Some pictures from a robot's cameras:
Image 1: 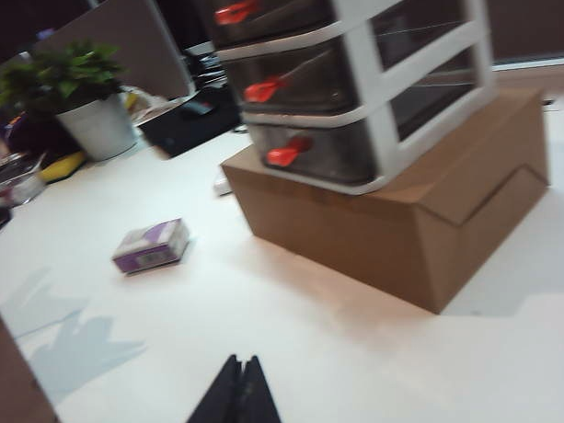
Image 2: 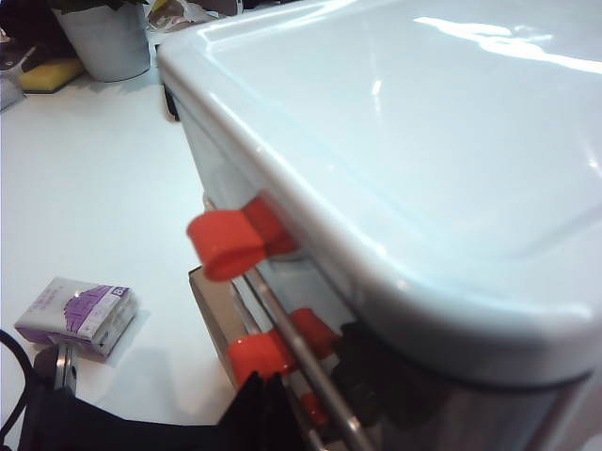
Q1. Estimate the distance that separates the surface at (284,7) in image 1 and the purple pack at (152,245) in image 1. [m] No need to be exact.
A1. Approximately 0.30 meters.

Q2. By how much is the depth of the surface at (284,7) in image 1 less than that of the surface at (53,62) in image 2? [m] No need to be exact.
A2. 0.62 meters.

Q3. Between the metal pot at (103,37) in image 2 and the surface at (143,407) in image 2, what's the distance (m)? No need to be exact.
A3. Approximately 0.70 meters.

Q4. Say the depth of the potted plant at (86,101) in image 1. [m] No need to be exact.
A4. Approximately 0.94 meters.

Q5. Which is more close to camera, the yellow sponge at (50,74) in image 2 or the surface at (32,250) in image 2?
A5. The surface at (32,250) in image 2.

